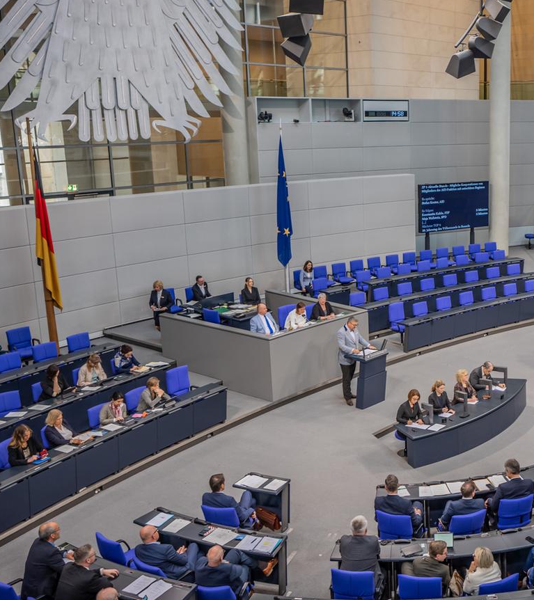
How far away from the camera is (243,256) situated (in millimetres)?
17052

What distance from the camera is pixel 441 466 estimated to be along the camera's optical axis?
939cm

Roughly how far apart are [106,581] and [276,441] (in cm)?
463

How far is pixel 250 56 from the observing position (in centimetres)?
1860

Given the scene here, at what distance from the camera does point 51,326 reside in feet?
40.1

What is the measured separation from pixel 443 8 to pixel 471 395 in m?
16.0

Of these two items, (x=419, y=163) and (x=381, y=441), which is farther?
(x=419, y=163)

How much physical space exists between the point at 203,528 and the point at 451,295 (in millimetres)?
9896

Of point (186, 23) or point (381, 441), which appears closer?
point (381, 441)

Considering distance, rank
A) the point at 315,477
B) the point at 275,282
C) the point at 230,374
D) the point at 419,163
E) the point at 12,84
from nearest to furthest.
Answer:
the point at 315,477 < the point at 230,374 < the point at 12,84 < the point at 275,282 < the point at 419,163

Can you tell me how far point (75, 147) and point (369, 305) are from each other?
7.00 metres

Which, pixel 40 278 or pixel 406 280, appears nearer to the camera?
pixel 40 278

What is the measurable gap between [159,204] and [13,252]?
3.36 m

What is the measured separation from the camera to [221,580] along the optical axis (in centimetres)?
615

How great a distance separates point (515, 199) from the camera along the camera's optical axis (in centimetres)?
2322

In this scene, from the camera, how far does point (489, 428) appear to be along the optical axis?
9980 mm

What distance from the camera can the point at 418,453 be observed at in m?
9.25

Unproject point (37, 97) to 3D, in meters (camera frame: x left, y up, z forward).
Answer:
(4.60, 4.07, 14.54)

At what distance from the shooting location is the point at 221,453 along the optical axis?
9893 mm

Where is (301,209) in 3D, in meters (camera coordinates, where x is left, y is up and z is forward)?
(-0.84, 2.23, 17.85)

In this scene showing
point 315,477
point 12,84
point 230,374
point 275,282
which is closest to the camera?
point 315,477

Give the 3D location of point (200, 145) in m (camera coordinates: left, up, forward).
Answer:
(1.62, 3.76, 17.60)

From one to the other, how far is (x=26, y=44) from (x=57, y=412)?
7.69m
